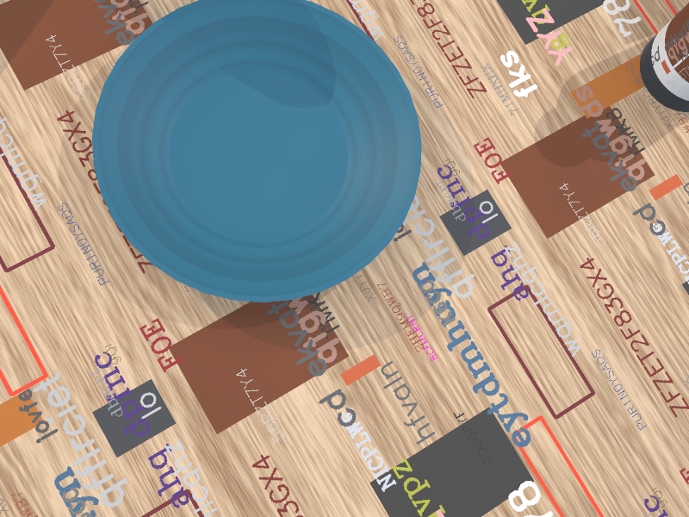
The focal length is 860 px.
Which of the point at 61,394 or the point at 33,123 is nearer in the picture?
the point at 61,394

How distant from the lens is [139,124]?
1.508ft

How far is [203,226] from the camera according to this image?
45.9 centimetres

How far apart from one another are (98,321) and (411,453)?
17.8 centimetres

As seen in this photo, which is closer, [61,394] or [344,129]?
[61,394]

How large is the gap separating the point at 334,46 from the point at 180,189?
117 mm

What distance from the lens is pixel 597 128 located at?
1.672ft

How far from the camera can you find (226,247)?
1.494 feet

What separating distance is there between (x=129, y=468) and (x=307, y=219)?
6.27 inches

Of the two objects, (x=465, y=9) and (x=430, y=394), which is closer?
(x=430, y=394)

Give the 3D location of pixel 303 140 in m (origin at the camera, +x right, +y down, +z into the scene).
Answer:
(-0.023, -0.066, 0.479)

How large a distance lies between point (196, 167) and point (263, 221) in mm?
47

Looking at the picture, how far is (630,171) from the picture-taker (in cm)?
50.7

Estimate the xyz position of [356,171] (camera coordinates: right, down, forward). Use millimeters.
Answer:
(7, -49, 476)

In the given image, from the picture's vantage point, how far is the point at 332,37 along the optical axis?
1.572ft

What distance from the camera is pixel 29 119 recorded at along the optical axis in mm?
464

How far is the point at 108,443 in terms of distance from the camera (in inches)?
17.05

